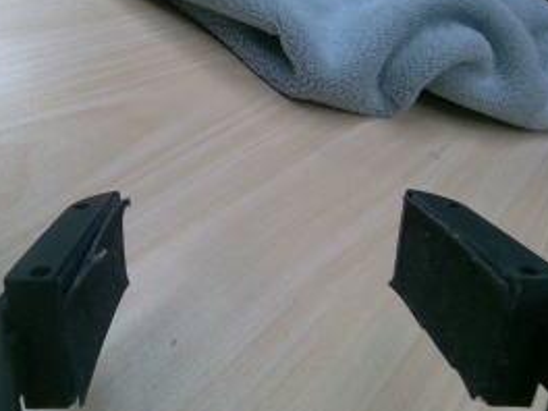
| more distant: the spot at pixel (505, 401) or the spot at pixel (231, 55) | the spot at pixel (231, 55) |
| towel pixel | (360, 28) |
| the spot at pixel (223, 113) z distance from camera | 215 millimeters |
